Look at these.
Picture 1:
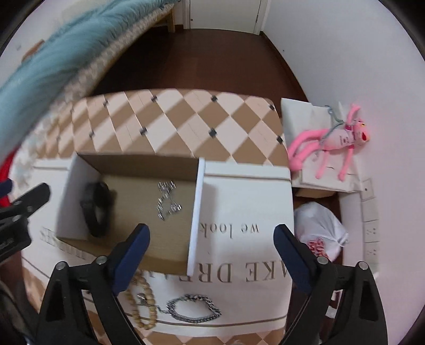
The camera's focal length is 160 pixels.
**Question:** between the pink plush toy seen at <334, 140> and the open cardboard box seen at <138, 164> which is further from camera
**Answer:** the pink plush toy

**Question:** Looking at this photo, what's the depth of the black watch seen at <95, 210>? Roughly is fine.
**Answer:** 169 mm

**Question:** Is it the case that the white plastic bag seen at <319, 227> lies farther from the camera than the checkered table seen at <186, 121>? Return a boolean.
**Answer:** true

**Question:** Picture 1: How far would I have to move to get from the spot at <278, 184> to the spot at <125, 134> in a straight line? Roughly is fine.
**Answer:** 274 mm

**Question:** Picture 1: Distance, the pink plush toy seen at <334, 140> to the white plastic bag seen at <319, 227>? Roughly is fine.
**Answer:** 362 mm

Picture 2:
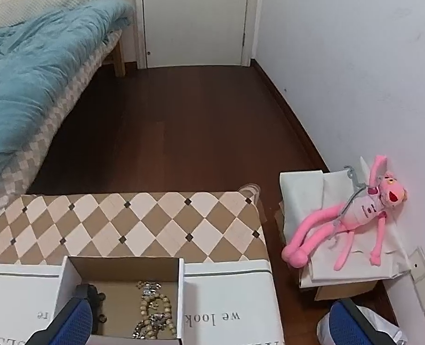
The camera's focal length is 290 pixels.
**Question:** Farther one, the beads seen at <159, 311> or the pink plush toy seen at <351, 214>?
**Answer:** the pink plush toy

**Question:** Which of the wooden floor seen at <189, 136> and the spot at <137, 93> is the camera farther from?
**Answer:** the spot at <137, 93>

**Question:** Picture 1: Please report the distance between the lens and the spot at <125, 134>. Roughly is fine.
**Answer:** 258 mm

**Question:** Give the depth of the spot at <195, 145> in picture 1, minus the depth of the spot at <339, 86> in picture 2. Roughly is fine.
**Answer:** -832 mm

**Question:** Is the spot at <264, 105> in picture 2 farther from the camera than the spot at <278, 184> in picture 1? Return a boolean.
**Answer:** true

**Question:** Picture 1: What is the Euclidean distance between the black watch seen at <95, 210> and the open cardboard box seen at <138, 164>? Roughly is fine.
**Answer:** 84 mm

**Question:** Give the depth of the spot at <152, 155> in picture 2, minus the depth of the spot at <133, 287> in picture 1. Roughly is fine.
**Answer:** 1216 mm

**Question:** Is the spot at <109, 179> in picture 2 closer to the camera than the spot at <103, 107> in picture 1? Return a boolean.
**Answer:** false

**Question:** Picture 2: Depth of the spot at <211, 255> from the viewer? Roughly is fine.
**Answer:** 474 mm

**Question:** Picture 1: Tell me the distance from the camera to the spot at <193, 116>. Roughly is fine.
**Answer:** 277 mm

